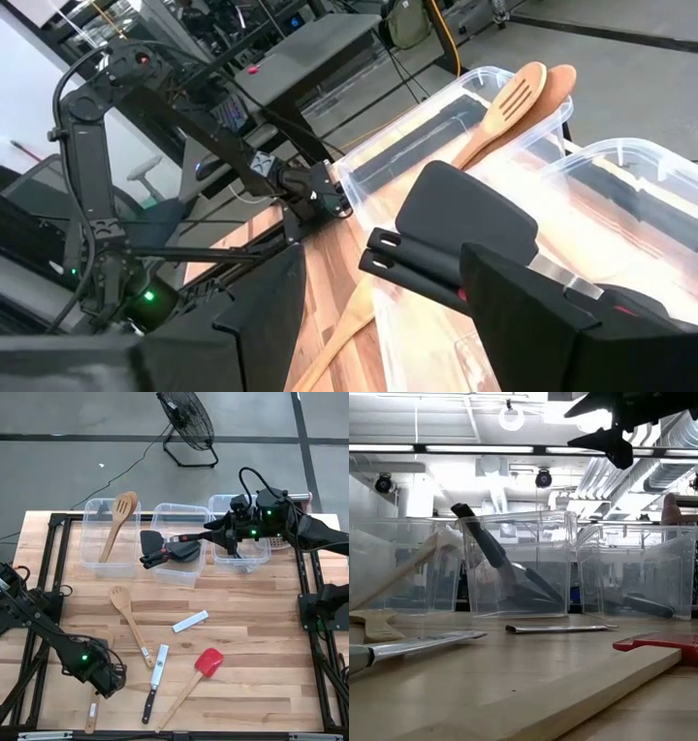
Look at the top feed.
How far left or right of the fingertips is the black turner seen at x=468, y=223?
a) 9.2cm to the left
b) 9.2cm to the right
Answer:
b
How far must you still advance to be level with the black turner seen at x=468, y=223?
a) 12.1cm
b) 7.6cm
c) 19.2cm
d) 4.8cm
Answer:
c
